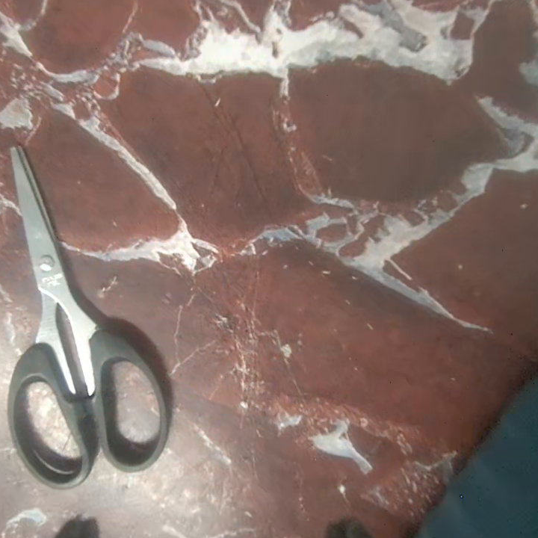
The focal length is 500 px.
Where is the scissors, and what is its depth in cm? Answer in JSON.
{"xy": [73, 362], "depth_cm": 18.3}
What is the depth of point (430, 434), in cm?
19.0
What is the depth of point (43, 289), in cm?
18.2
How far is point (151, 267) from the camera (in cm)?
18.4
